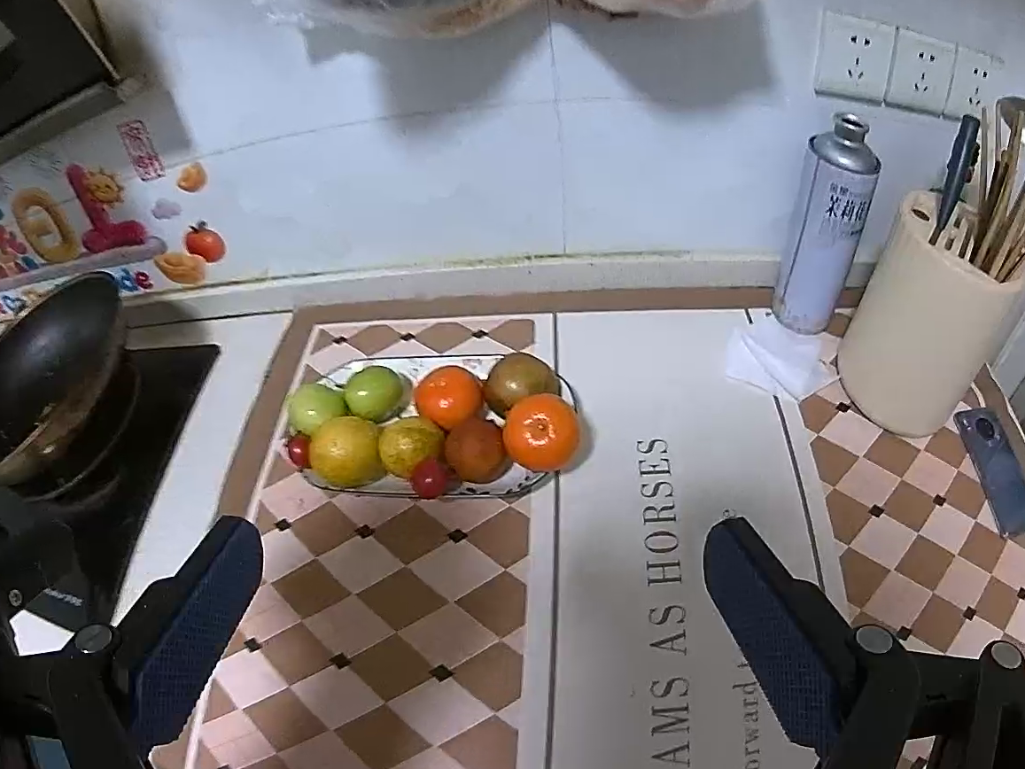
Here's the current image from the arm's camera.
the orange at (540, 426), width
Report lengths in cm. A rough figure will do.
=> It's about 6 cm across.
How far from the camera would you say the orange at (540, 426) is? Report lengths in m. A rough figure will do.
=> Approximately 0.42 m.
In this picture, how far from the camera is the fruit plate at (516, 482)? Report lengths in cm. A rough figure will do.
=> 46 cm.
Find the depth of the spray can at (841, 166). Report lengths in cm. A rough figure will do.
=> Roughly 40 cm.
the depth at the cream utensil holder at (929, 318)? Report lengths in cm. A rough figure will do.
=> The cream utensil holder at (929, 318) sits about 35 cm away.
